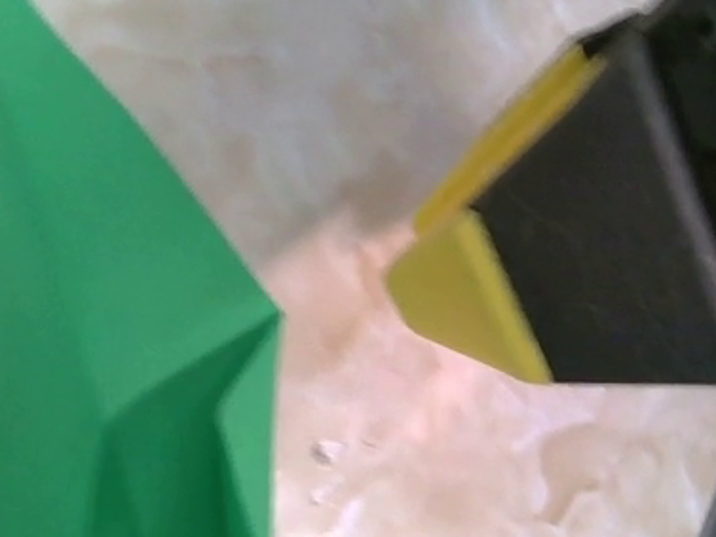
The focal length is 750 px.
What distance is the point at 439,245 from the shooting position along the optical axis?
12.8cm

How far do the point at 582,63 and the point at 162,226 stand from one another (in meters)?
0.103

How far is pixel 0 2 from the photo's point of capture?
174 mm

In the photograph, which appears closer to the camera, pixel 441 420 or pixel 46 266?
pixel 46 266

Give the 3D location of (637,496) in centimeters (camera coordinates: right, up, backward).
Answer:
(10.5, -8.6, -27.0)

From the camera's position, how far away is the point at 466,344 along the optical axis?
0.136 meters

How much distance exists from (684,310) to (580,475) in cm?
15.2

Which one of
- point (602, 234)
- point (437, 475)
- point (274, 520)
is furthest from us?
point (437, 475)

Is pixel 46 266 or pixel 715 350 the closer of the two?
pixel 715 350

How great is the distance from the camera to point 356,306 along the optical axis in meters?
0.215

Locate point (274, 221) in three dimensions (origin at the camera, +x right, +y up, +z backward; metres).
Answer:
(-0.022, 0.013, -0.206)

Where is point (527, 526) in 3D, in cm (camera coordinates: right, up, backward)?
(5.4, -8.2, -23.1)

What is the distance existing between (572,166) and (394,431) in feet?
0.378

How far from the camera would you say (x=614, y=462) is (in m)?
0.267

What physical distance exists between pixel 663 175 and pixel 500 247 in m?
0.028

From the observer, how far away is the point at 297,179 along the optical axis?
0.215 meters

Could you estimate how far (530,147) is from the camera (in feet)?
0.386

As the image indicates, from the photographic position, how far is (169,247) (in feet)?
0.589

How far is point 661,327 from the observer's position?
0.120 metres

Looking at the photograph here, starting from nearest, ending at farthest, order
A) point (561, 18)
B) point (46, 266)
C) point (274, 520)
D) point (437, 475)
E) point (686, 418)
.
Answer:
1. point (46, 266)
2. point (274, 520)
3. point (437, 475)
4. point (686, 418)
5. point (561, 18)

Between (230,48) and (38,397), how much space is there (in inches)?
4.46

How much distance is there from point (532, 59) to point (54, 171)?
204mm

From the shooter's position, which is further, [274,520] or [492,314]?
[274,520]
